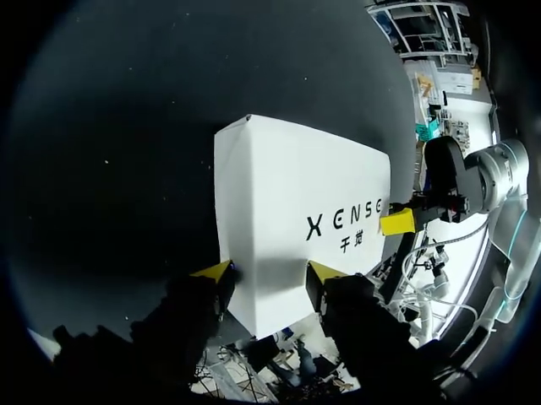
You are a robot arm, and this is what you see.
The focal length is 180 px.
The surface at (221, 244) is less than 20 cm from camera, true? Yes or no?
yes
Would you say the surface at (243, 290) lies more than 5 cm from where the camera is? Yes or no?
yes
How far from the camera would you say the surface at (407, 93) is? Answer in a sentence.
Seen from the camera, the surface at (407, 93) lies at a depth of 37.4 cm.
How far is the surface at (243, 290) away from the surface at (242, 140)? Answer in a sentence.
In the real scene, the surface at (243, 290) and the surface at (242, 140) are separated by 8.8 cm, point to point.
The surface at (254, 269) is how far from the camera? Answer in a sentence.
The camera sees the surface at (254, 269) at a depth of 8.9 cm.
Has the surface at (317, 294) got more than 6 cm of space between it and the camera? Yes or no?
yes
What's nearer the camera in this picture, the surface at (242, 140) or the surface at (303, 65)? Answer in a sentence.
Between the surface at (242, 140) and the surface at (303, 65), the lens is nearest to the surface at (242, 140).
